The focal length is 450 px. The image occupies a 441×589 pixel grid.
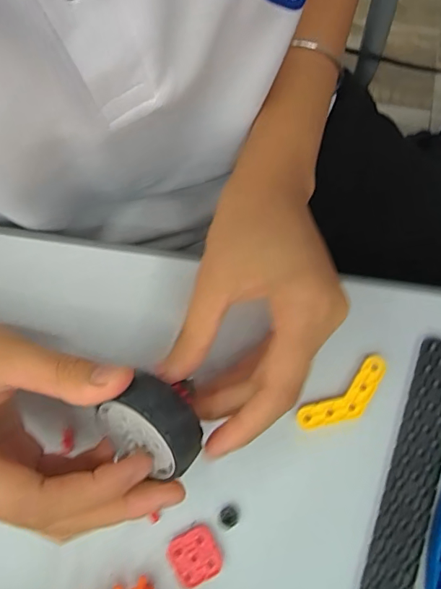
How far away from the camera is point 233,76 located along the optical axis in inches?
9.01

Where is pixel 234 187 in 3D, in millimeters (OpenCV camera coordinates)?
(8, -55, 229)

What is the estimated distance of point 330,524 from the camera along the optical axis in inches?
9.57

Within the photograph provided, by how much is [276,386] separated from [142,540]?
129 millimetres

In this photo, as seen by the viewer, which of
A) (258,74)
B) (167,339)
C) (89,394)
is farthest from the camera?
(167,339)

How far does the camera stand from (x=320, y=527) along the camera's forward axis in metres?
0.243

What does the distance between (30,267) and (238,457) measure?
0.167m

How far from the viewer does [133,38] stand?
7.50 inches

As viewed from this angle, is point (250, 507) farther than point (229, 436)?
Yes

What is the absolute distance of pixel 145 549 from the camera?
250mm

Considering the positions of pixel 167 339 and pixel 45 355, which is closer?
pixel 45 355

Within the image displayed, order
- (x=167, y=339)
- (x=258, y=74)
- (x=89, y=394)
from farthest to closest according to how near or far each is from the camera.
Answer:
(x=167, y=339) > (x=258, y=74) > (x=89, y=394)

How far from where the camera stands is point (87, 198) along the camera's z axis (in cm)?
28.9

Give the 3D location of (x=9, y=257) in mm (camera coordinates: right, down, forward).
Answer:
(-129, -23, 281)

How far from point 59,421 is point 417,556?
20.6 cm

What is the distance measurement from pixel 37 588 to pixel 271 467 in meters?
0.143

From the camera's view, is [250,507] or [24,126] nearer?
[24,126]

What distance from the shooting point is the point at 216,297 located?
216mm

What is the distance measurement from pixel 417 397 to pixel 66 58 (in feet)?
0.789

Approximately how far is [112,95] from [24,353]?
12.2 cm

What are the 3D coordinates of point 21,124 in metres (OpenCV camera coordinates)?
(-0.084, -0.072, 0.192)

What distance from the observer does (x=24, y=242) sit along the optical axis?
285mm

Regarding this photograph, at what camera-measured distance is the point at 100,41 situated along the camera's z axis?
0.187 meters
